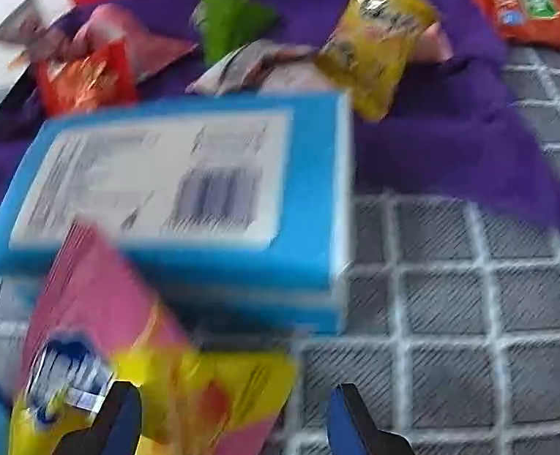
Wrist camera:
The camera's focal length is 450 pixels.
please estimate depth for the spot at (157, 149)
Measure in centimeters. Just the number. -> 18.0
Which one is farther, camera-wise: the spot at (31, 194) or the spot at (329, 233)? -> spot at (31, 194)
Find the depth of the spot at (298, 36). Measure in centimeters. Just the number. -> 31.5
